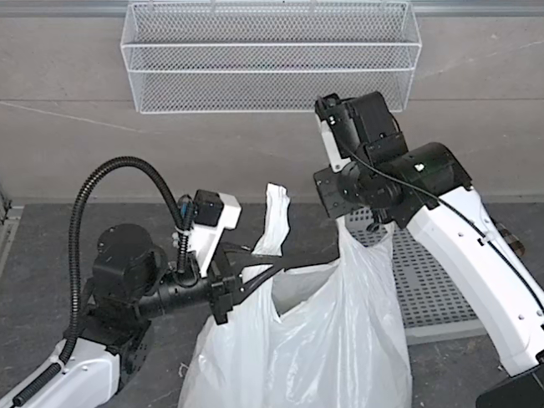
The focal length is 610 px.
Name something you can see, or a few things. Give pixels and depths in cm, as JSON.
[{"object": "white plastic bag", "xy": [304, 371], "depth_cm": 82.0}]
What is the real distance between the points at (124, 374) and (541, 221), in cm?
93.1
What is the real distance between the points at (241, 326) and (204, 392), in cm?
10.2
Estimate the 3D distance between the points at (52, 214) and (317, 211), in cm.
65.8
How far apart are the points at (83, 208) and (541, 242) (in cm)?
93.3
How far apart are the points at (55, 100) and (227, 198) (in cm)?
56.5
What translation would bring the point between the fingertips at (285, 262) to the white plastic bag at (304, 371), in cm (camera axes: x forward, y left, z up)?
8.0, -2.9, -14.8
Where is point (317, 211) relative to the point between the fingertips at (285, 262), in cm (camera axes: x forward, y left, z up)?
5.0, -4.4, 6.5
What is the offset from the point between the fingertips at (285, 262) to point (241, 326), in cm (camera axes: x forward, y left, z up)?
2.2, 5.4, -8.1
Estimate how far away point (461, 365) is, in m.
1.003
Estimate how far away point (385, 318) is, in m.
0.848
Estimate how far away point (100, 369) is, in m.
0.590
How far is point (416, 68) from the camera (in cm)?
89.4
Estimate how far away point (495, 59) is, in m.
1.029
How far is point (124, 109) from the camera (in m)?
0.964
